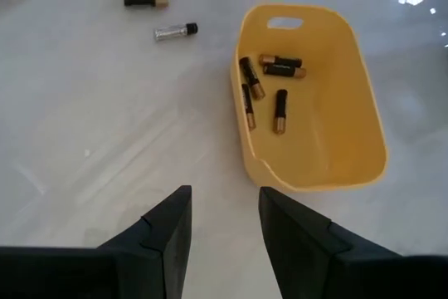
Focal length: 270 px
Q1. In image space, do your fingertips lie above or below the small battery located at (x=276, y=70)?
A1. Below.

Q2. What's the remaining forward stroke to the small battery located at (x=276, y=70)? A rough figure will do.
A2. Roughly 7 inches.

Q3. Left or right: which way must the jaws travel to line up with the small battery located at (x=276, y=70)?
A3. Right.

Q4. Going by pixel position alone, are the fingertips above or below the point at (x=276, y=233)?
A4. Above.

